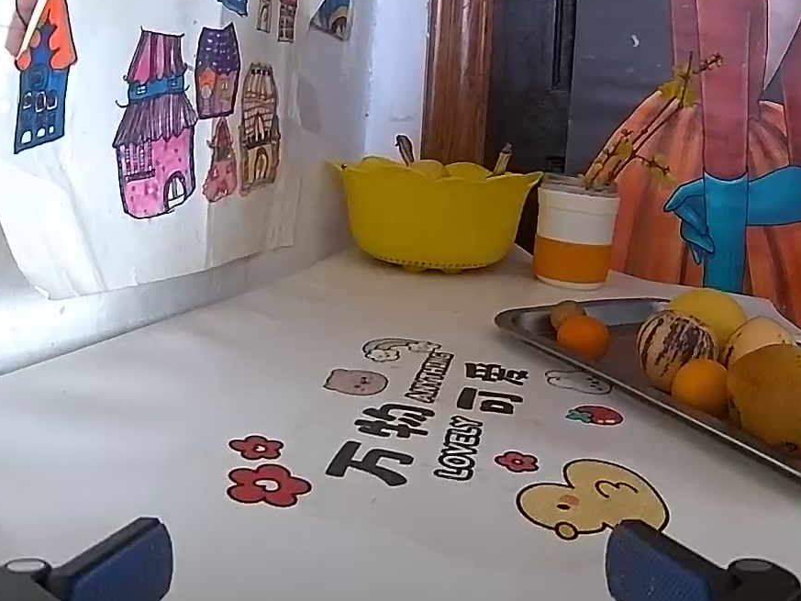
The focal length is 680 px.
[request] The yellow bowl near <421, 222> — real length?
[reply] 16.4 centimetres.
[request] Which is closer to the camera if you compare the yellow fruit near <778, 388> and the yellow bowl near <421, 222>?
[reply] The yellow fruit.
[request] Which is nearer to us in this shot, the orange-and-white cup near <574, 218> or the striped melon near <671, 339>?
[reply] The striped melon.
